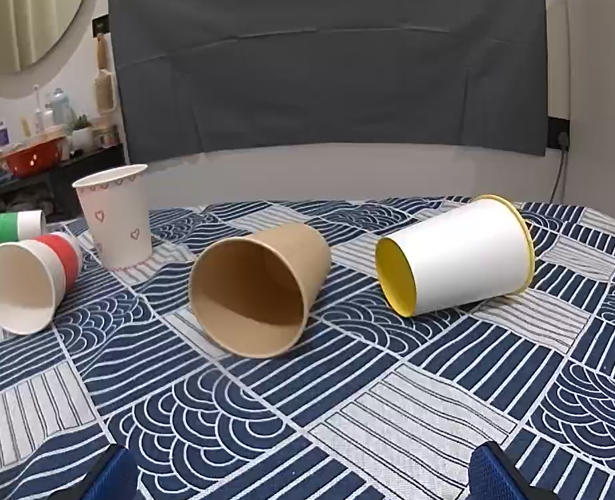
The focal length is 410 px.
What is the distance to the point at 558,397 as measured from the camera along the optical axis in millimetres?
176

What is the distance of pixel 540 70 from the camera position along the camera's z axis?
879mm

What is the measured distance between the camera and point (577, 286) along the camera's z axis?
0.29m

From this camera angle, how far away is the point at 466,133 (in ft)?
3.18

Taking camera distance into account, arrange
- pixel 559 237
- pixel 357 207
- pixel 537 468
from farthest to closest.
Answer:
pixel 357 207
pixel 559 237
pixel 537 468

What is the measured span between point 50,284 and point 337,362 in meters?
0.21

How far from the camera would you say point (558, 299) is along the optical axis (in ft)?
0.89

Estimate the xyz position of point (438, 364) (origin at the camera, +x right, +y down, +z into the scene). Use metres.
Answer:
(0.071, 0.060, 0.208)

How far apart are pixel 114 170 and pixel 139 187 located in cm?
5.7

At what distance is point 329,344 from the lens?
233mm

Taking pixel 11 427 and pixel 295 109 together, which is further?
pixel 295 109

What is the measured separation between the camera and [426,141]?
0.99 meters

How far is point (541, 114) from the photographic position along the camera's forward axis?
91.9cm

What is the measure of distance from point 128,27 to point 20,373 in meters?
1.08

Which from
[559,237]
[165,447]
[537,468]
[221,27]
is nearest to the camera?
[537,468]

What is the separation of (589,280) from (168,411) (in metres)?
0.34

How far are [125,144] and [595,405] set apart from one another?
3.962 ft

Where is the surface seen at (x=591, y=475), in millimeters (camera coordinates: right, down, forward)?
(126, 89, 128)

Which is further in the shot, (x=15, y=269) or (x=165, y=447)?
(x=15, y=269)

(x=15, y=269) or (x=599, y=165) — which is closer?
(x=15, y=269)

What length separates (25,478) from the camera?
0.14 metres

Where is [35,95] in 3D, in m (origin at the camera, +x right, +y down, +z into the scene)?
(-0.824, -0.530, 1.023)

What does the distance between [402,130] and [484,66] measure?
0.918 ft
